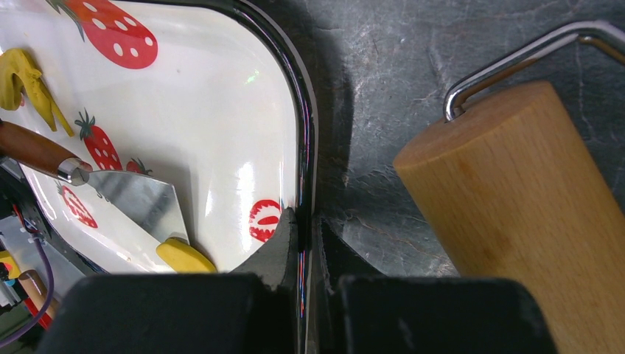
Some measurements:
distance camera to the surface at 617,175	8.5 centimetres
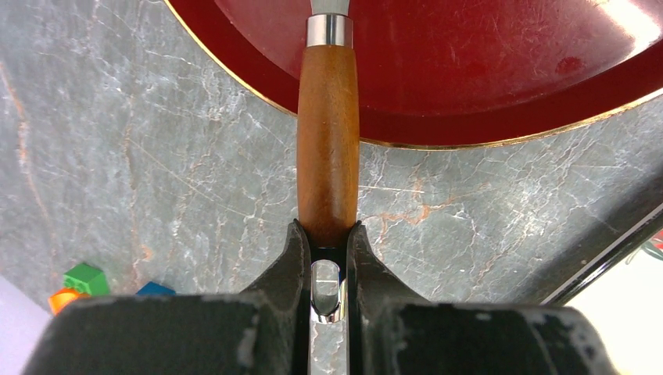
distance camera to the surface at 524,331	3.2 centimetres
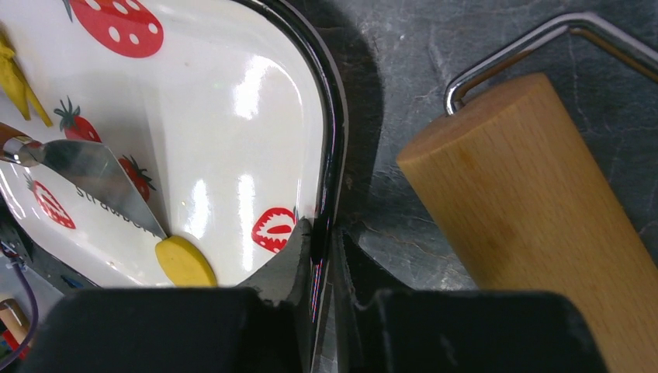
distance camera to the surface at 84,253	28.9 centimetres
